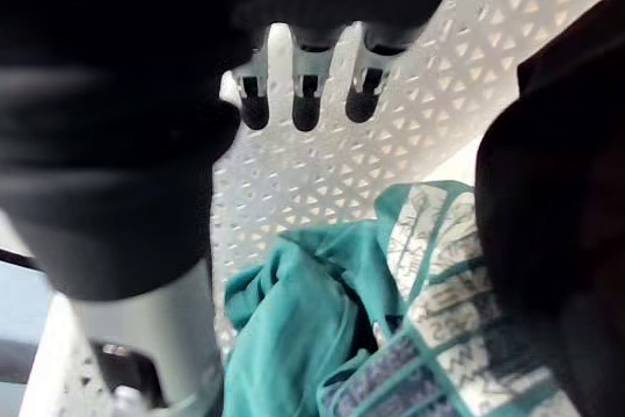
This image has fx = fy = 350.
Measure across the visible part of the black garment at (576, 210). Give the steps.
Real span ≈ 12.8 cm
Edges: (576, 21), (576, 405)
Span in the image = 405 − 21 = 384 px
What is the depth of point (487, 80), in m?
0.205
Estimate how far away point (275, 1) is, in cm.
6.4
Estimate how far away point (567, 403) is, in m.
0.111
